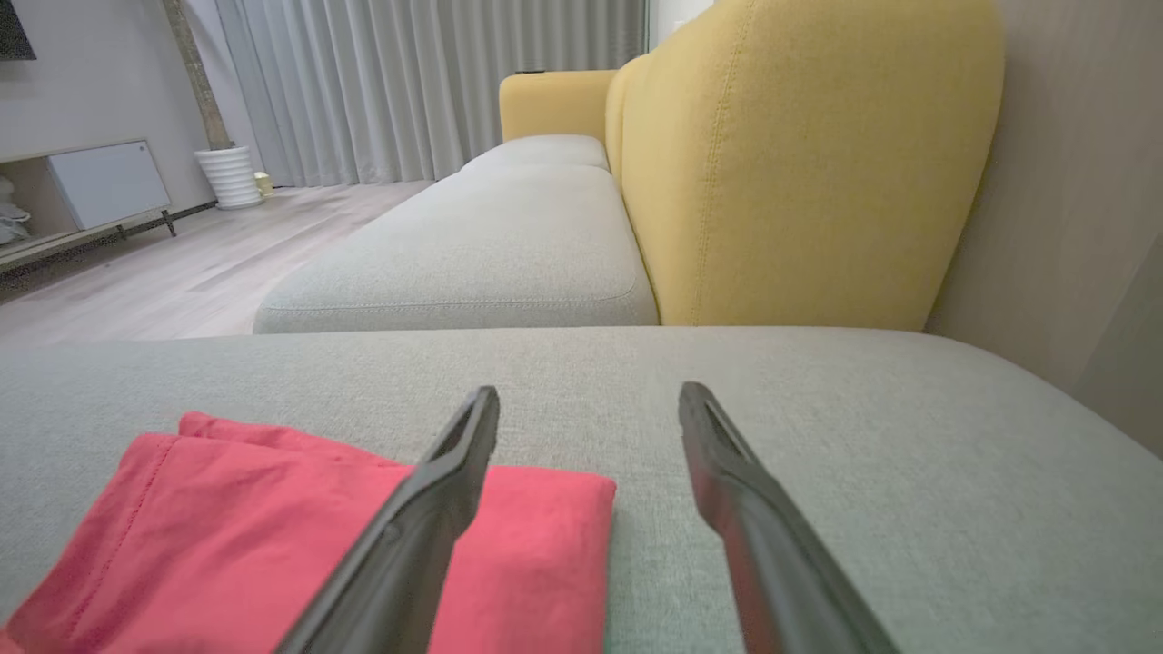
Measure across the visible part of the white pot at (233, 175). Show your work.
True size ~ 27.9 cm
Endpoints: (209, 183), (253, 170)
Apparent size = sqrt((253 - 209)**2 + (183 - 170)**2) = 46 px
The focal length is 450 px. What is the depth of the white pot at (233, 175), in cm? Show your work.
Distance = focal length * true size / apparent size = 450 * 27.9 / 46 = 272.9 cm
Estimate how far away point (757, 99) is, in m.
0.41
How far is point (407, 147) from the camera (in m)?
3.45
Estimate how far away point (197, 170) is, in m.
2.83
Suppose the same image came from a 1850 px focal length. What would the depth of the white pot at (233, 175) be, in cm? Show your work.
Distance = focal length * true size / apparent size = 1850 * 27.9 / 46 = 1122.1 cm
